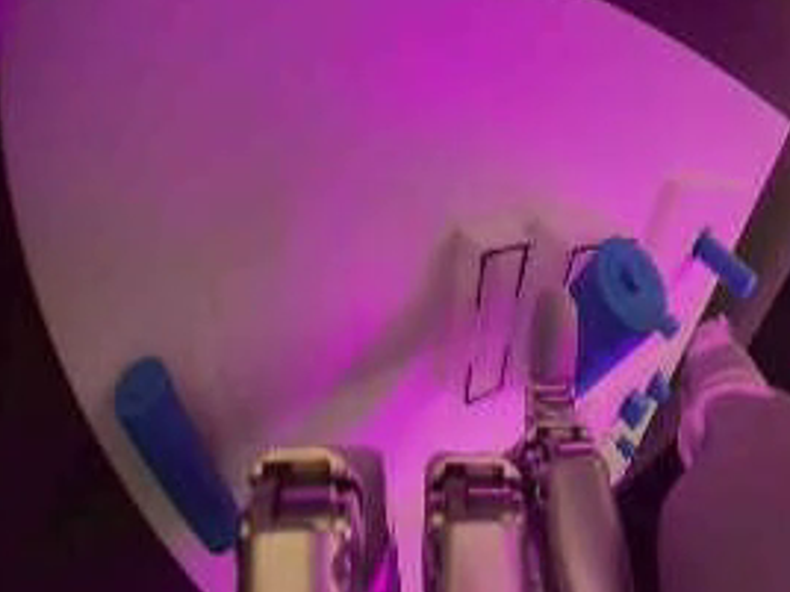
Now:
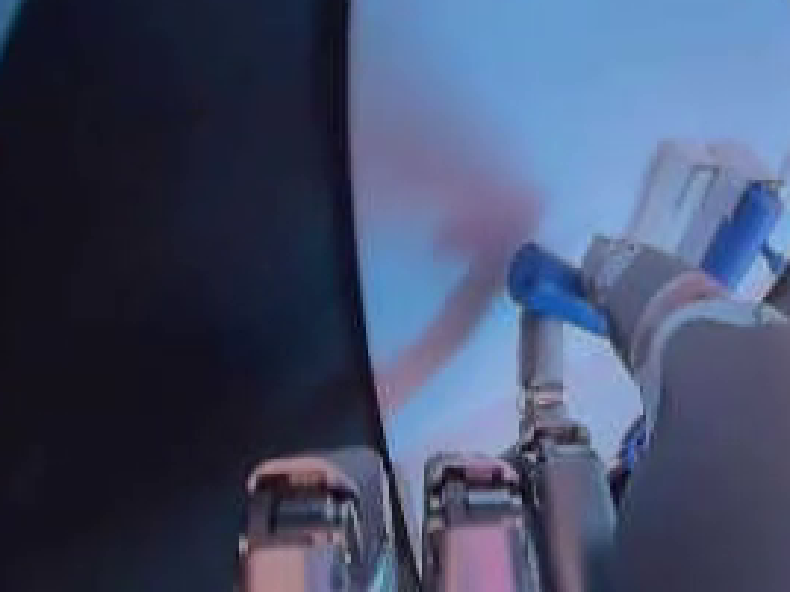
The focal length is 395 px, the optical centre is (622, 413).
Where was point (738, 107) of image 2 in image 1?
[558, 170]
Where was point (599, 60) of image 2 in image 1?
[317, 175]
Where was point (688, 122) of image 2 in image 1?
[481, 205]
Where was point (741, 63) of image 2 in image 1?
[544, 117]
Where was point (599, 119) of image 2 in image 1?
[342, 239]
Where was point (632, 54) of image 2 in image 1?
[362, 153]
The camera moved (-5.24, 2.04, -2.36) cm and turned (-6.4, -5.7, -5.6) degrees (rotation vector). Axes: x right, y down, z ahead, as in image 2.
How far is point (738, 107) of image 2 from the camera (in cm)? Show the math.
Match in image 1: (558, 170)
Lens distortion: too large to triangulate
Depth by eye ≈ 14.6 cm
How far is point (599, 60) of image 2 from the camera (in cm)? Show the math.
Match in image 1: (317, 175)
Lens distortion: too large to triangulate
Depth by eye ≈ 9.3 cm
